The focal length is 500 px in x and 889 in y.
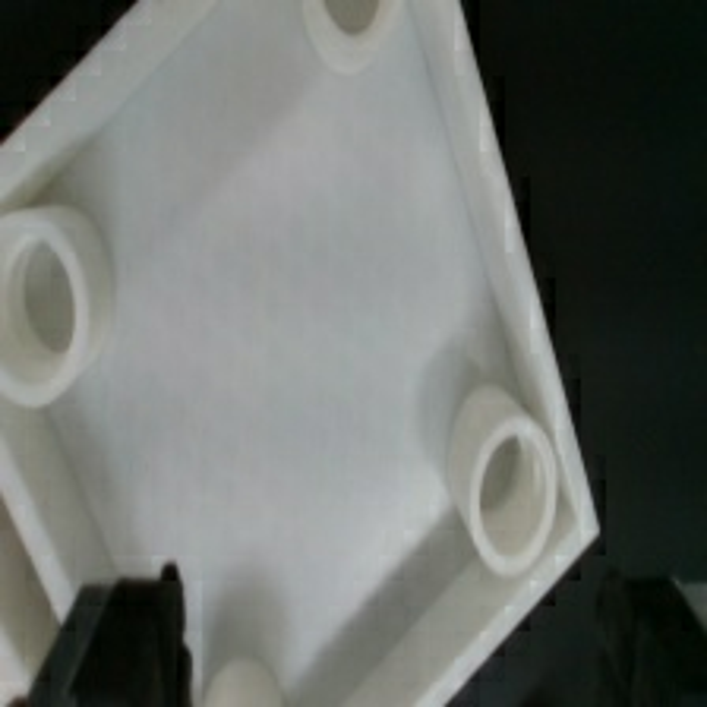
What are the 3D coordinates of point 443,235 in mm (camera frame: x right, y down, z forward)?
(33, -25, 193)

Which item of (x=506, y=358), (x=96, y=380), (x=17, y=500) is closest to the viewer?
(x=17, y=500)

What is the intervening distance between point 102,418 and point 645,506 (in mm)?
225

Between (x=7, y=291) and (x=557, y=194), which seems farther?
(x=557, y=194)

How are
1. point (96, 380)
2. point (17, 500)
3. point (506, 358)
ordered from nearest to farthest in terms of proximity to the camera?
point (17, 500), point (96, 380), point (506, 358)

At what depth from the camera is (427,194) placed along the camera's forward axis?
0.190 meters

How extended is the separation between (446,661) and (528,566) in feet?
0.121

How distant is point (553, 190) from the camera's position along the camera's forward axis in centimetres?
20.0

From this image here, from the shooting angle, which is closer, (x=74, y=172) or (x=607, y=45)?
(x=74, y=172)

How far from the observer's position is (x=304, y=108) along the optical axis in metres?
0.179

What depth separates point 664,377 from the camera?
0.218 m

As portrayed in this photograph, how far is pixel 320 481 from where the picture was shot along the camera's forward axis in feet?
0.642

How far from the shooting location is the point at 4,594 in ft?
0.534

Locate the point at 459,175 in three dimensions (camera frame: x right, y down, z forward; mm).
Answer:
(39, -37, 191)

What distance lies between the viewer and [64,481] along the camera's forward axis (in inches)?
6.86

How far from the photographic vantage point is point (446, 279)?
0.195 m

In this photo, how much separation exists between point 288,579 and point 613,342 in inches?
5.76

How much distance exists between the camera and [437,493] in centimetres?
20.4

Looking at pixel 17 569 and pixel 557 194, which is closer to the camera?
pixel 17 569

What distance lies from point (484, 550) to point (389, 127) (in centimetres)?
9.4

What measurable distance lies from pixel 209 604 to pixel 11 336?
0.086m

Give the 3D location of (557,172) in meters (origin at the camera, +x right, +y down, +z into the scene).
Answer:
(0.079, -0.039, 0.199)
